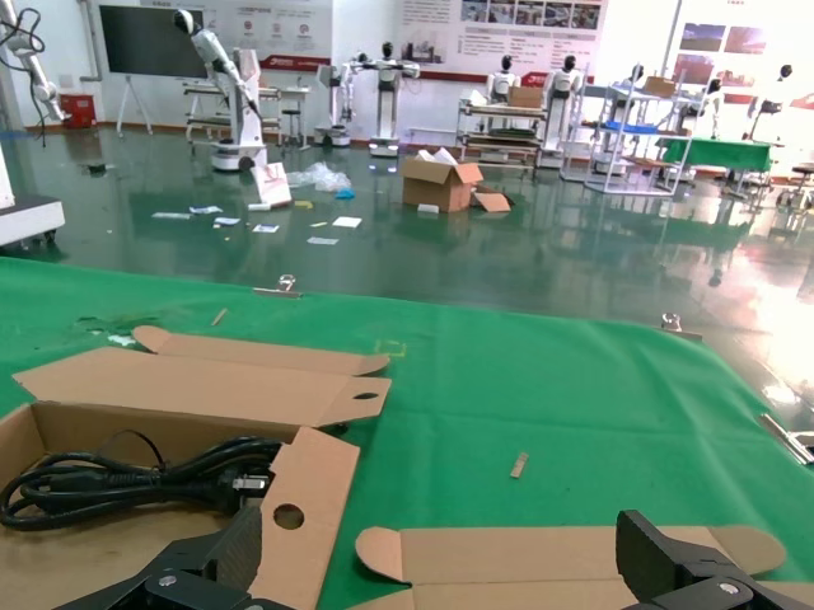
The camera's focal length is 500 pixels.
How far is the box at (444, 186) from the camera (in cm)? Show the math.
Actual size ≈ 56.8 cm
Opposite edges: (403, 183), (470, 188)
Apparent size = √((470 - 403)² + (188 - 183)²) = 67 px
Depth = focal length · actual size / apparent size = 500 · 56.8 / 67 = 423.9 cm
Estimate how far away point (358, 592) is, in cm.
32.5
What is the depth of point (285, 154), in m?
5.60
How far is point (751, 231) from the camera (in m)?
4.32
